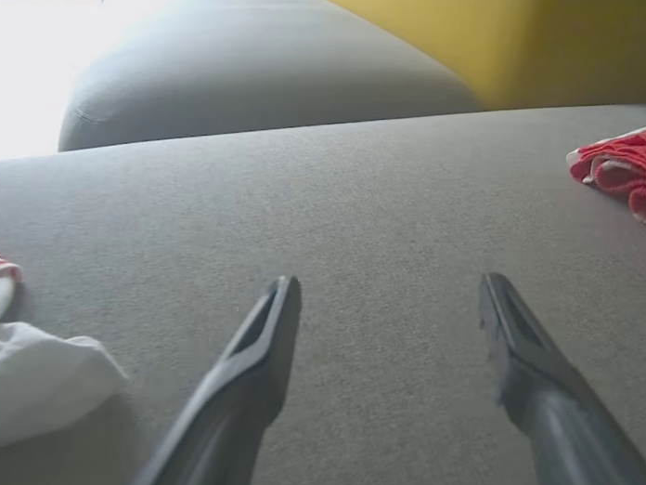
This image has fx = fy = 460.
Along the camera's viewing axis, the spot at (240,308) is 0.21 metres out.
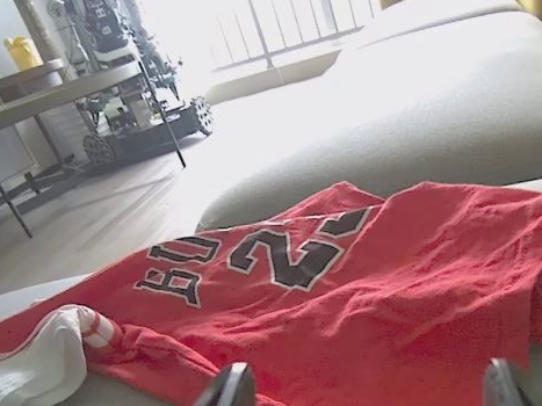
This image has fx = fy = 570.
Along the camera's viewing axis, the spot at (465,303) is 0.25 metres out.
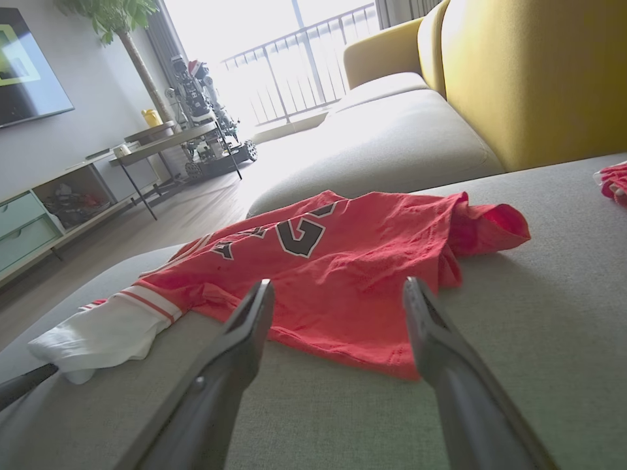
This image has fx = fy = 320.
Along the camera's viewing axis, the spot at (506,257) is 0.26 metres out.
